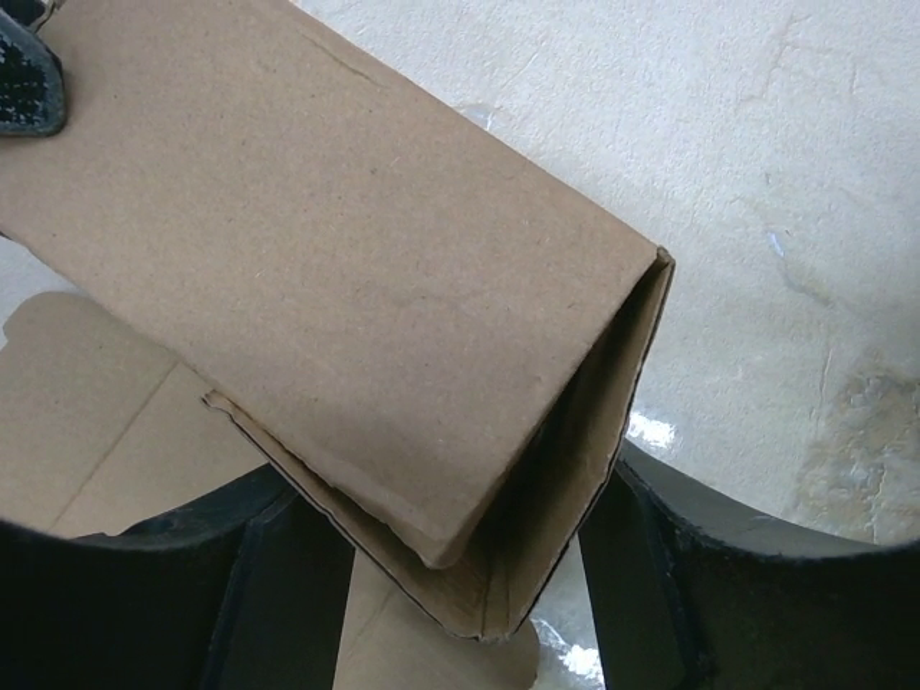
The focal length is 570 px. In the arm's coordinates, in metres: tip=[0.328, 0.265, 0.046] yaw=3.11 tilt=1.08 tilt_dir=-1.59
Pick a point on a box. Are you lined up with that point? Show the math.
Box: pixel (417, 316)
Where the gripper would land if lowered vertically: (466, 421)
Gap right in the picture ≈ -0.004 m
Gap up in the picture ≈ 0.009 m
Picture right, in the arm's axes = (cos(yaw), sin(yaw)) = (cos(3.11), sin(3.11)) = (-1.000, 0.032)
Picture up, in the arm's axes = (-sin(yaw), cos(yaw)) = (-0.032, -1.000)
Move = gap right × picture right + gap up × picture up = -0.004 × (-1.000, 0.032) + 0.009 × (-0.032, -1.000) = (0.004, -0.009) m
New position = tip + move = (0.328, 0.265) + (0.004, -0.009) = (0.332, 0.256) m
Length of the move = √(0.004² + (-0.009)²) = 0.010 m
Lined up (within 0.02 m)? 0.010 < 0.02, so yes
